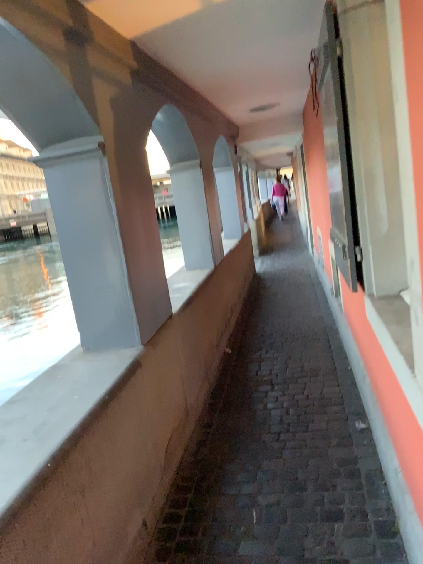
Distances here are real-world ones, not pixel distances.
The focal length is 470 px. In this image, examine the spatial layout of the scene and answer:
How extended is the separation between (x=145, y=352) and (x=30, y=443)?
32.6 inches

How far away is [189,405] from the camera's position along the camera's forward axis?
2846 millimetres

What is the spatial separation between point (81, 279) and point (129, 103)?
90 centimetres

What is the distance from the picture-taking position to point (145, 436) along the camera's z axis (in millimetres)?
2031

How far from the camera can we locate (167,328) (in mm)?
2639

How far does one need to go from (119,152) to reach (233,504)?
1692mm

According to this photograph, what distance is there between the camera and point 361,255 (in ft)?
6.84

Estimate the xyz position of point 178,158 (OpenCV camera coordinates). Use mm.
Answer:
(-263, -963, 3854)

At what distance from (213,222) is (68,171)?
2.48 meters

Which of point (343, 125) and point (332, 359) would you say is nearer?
point (343, 125)

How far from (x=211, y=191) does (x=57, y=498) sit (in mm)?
3503

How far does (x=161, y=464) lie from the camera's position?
7.24 ft

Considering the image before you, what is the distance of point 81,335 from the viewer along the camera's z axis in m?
2.32

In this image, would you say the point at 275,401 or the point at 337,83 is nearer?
the point at 337,83

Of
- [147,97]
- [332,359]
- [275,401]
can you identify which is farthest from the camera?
[332,359]

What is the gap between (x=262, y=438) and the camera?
261 centimetres

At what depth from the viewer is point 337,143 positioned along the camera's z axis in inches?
82.4

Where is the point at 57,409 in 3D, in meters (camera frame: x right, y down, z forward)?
(-0.54, 0.48, 1.67)

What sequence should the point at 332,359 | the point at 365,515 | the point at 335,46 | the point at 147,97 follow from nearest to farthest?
the point at 365,515 < the point at 335,46 < the point at 147,97 < the point at 332,359

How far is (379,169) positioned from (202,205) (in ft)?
8.50

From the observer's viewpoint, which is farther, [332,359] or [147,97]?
[332,359]

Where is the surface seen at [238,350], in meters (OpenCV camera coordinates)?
(0.24, 0.65, 4.12)

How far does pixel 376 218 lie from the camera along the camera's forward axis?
2010mm
